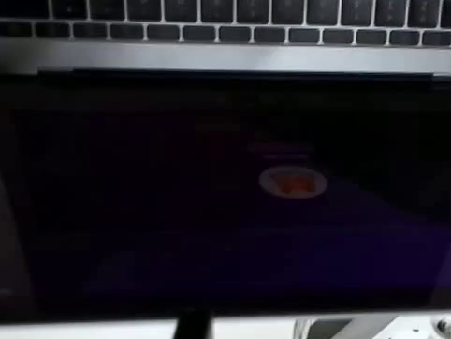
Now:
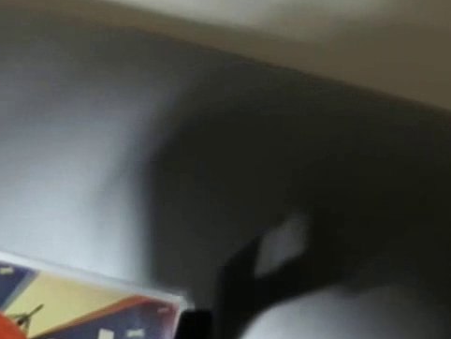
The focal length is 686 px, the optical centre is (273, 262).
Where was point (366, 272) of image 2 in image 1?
out of view
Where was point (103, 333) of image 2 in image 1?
out of view
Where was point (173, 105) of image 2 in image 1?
out of view
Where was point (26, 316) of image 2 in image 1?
out of view
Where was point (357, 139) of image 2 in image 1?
out of view
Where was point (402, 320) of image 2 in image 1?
out of view
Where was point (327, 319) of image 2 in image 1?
out of view
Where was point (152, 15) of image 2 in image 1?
out of view
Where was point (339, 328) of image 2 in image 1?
out of view
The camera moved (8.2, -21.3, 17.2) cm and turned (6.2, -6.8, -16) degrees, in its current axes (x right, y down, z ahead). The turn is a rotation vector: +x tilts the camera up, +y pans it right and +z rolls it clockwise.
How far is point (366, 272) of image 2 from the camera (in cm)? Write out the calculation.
In image 1: out of view, so can't triangulate
Estimated depth ≈ 16.1 cm
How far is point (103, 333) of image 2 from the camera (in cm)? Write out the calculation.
In image 1: out of view, so can't triangulate
Estimated depth ≈ 17.0 cm
